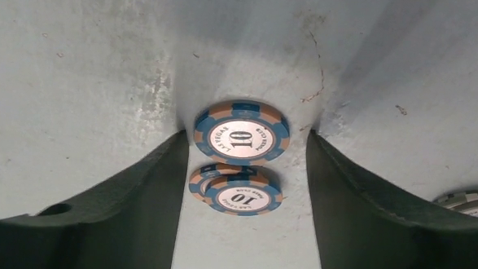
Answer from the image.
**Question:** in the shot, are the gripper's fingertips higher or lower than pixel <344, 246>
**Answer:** higher

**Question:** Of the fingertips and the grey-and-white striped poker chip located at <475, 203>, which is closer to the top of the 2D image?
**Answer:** the fingertips

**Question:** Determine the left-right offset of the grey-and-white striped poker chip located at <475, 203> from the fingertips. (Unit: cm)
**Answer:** 11.5 cm right

